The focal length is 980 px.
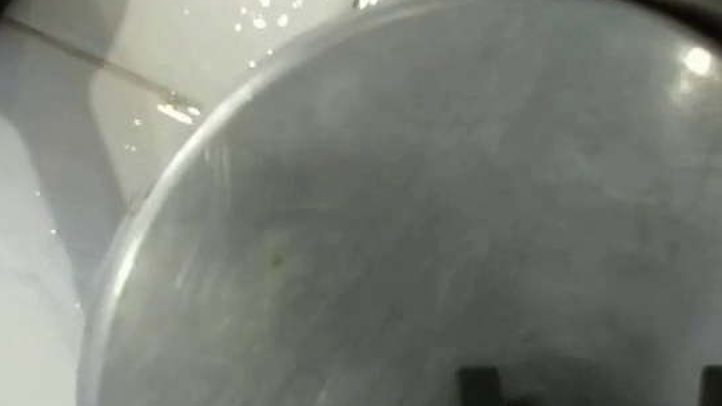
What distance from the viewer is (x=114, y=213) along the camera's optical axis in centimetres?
27.0

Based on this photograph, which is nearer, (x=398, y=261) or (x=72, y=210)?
(x=398, y=261)

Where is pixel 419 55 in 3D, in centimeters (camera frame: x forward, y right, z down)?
(16.7, 1.0, -2.4)

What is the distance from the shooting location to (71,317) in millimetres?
277

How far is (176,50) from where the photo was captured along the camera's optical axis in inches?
10.26

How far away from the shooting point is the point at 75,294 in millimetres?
276

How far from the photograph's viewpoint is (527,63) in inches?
6.53

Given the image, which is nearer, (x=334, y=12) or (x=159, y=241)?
(x=159, y=241)

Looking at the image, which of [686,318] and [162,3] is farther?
[162,3]

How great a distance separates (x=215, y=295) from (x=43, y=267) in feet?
0.417

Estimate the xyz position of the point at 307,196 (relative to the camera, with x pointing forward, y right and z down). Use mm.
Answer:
(167, -9, -1)

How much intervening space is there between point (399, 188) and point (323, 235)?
15 mm

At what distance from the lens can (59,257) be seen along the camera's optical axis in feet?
0.906

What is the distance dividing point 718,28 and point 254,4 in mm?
122

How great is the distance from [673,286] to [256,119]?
76 millimetres

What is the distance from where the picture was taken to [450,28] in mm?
166

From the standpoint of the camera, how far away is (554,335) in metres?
0.167
